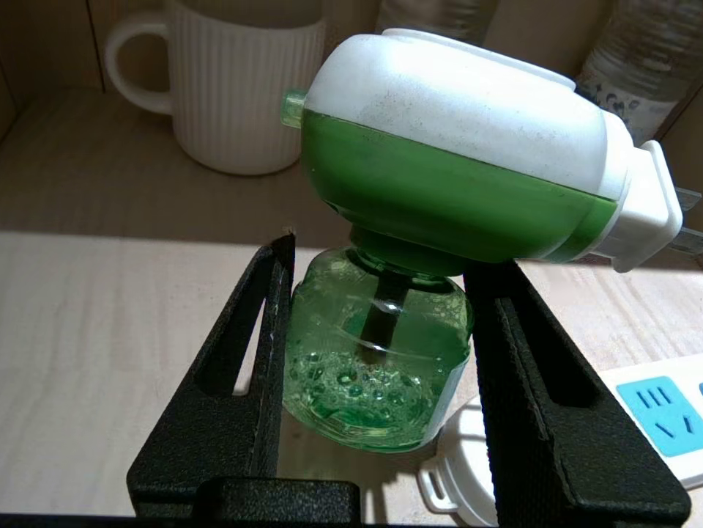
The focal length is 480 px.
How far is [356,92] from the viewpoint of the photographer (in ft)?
0.29

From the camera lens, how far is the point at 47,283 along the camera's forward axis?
221mm

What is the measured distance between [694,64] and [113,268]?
0.37 m

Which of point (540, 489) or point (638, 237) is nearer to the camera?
point (540, 489)

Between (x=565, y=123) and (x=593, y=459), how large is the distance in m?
0.06

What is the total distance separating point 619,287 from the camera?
304 millimetres

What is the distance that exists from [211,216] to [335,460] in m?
0.15

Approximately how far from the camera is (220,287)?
0.24 m

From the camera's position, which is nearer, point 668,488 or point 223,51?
point 668,488

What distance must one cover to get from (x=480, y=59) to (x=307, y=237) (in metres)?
0.19

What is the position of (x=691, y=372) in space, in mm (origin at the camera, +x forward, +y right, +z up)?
(226, 160, -51)

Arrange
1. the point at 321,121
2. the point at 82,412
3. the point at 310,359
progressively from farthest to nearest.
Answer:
the point at 82,412 > the point at 310,359 > the point at 321,121

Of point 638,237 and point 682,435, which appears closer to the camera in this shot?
point 638,237

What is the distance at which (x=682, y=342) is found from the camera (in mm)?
280

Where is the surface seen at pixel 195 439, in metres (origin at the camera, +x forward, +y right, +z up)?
(0.071, -0.024, -0.027)

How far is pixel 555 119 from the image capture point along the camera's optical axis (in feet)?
0.29

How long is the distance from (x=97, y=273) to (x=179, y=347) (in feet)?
0.20

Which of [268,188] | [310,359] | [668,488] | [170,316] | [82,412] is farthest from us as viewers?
[268,188]

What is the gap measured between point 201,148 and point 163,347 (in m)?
0.14

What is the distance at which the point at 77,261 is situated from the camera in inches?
9.20

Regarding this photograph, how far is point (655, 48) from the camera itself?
30.2 centimetres

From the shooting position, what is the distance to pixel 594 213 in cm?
9.4

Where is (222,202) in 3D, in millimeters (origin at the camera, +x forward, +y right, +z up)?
(284, -78, 37)
